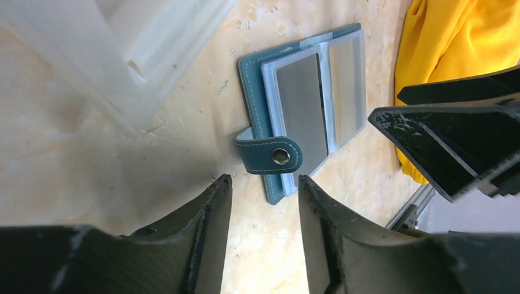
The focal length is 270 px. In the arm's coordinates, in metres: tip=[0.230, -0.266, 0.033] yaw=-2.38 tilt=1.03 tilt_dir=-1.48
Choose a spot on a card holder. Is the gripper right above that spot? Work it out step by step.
Card holder: pixel (278, 139)
Spot straight below the gripper: (259, 180)
Error right in the picture ~ -0.004 m
Error up in the picture ~ 0.025 m
Picture right, in the arm's axes = (cos(yaw), sin(yaw)) = (cos(-2.38), sin(-2.38)) = (-0.724, -0.690)
Picture up, in the arm's axes = (-sin(yaw), cos(yaw)) = (0.690, -0.724)
Move = error right * picture right + error up * picture up = -0.004 * (-0.724, -0.690) + 0.025 * (0.690, -0.724) = (0.020, -0.015) m
New position = tip + move = (0.230, -0.266) + (0.020, -0.015) = (0.250, -0.281) m
Length of the move = sqrt(0.020**2 + (-0.015)**2) = 0.025 m
Lined up (within 0.02 m)? 0.025 >= 0.02, so no
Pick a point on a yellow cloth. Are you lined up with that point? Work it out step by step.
Yellow cloth: pixel (459, 44)
Spot straight below the gripper: (259, 180)
Error right in the picture ~ 0.296 m
Error up in the picture ~ 0.121 m
Picture right, in the arm's axes = (cos(yaw), sin(yaw)) = (cos(-2.38), sin(-2.38)) = (-0.724, -0.690)
Picture up, in the arm's axes = (-sin(yaw), cos(yaw)) = (0.690, -0.724)
Move = error right * picture right + error up * picture up = 0.296 * (-0.724, -0.690) + 0.121 * (0.690, -0.724) = (-0.131, -0.292) m
New position = tip + move = (0.230, -0.266) + (-0.131, -0.292) = (0.099, -0.558) m
Length of the move = sqrt((-0.131)**2 + (-0.292)**2) = 0.320 m
Lined up (within 0.02 m)? 0.320 >= 0.02, so no
